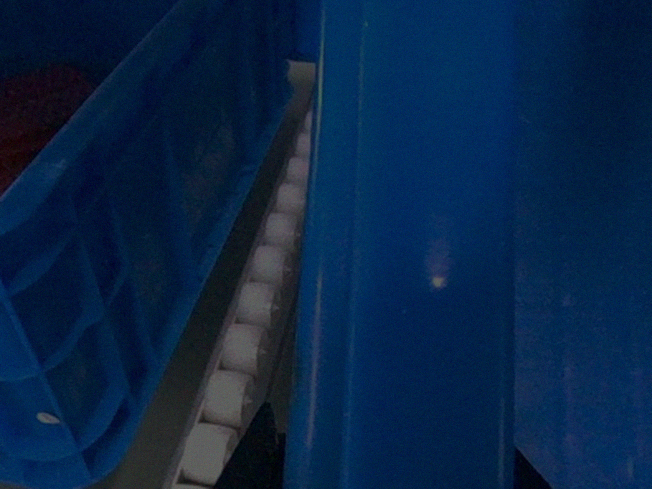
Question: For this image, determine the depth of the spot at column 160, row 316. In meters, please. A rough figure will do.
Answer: 0.37 m.

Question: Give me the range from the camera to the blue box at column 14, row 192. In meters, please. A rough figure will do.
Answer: 0.22 m.

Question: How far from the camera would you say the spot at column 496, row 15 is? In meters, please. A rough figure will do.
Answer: 0.07 m.

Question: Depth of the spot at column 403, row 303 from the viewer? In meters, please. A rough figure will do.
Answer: 0.07 m.

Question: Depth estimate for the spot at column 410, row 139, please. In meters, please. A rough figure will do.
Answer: 0.07 m.

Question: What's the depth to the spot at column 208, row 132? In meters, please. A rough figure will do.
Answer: 0.40 m.

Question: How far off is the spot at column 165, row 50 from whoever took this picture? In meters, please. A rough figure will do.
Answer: 0.31 m.

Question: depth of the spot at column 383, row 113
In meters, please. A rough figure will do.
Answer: 0.07 m.

